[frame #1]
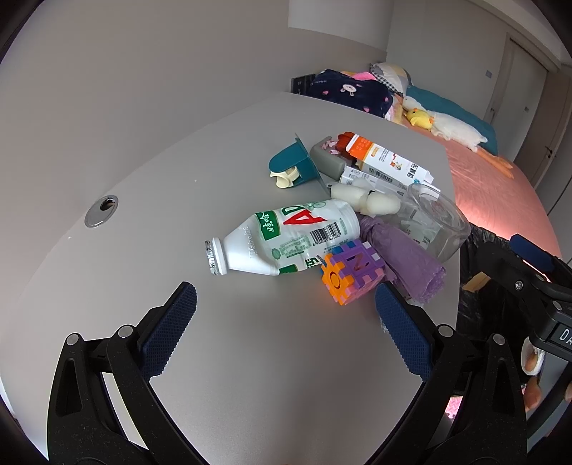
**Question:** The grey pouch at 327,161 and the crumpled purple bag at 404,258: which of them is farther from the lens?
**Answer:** The grey pouch

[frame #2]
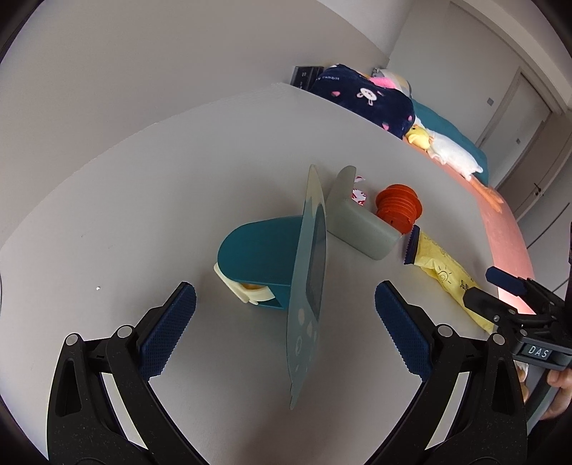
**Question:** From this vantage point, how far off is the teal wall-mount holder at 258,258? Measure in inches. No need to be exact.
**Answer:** 4 in

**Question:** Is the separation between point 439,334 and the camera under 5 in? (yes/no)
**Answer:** Yes

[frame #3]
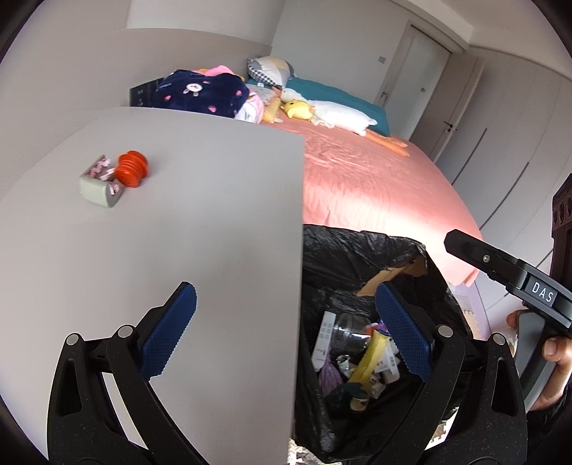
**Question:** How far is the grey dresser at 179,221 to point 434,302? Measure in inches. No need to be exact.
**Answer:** 19 in

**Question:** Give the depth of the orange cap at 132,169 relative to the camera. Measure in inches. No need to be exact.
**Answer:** 8 in

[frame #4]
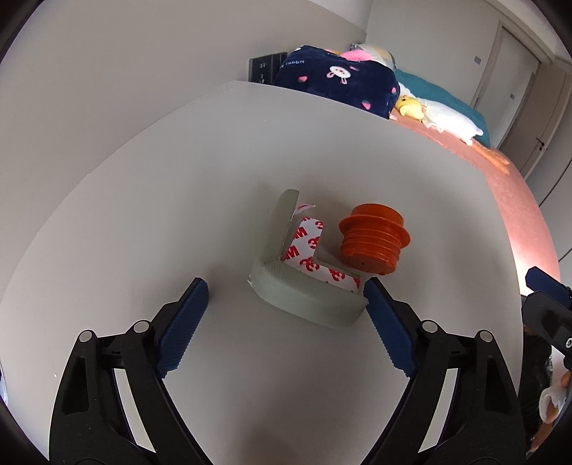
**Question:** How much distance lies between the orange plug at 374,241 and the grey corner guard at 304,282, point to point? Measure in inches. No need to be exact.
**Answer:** 2 in

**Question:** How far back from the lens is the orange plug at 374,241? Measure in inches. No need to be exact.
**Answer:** 4 in

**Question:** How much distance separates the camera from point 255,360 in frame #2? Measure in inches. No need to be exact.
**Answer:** 4 in

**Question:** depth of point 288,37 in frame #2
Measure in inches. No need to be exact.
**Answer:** 12 in

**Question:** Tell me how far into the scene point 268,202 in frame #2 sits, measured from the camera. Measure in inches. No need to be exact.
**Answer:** 7 in

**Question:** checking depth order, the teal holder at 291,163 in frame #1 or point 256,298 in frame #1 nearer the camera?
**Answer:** Point 256,298 in frame #1

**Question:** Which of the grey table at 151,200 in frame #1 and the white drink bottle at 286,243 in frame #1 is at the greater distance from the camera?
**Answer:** The grey table

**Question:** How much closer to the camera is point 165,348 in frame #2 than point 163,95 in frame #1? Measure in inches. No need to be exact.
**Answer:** 8 in

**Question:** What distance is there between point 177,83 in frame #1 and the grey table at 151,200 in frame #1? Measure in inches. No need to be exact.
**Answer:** 8 in

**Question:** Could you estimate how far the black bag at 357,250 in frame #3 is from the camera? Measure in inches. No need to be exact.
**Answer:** 16 in

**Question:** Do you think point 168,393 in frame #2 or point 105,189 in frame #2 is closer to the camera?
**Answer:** Point 168,393 in frame #2

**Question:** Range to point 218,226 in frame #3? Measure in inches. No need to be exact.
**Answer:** 9 in

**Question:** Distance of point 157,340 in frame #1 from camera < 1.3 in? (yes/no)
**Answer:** No

